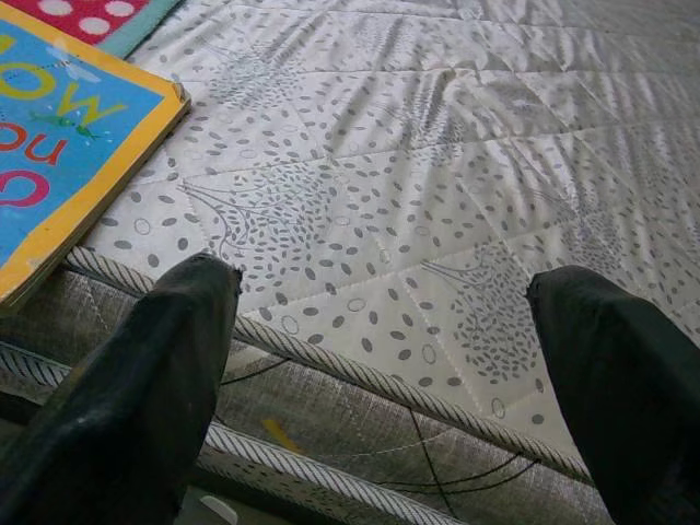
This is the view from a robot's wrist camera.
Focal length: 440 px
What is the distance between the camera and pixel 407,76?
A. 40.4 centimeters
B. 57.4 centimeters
A
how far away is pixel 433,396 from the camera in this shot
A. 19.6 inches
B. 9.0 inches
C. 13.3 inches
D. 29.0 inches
B
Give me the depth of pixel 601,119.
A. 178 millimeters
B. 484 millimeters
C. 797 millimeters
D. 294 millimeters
B
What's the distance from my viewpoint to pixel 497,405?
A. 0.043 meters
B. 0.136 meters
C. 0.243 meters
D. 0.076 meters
C
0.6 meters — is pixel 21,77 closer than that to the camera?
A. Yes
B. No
A
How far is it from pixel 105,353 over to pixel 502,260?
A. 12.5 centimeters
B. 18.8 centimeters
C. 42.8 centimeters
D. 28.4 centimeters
D
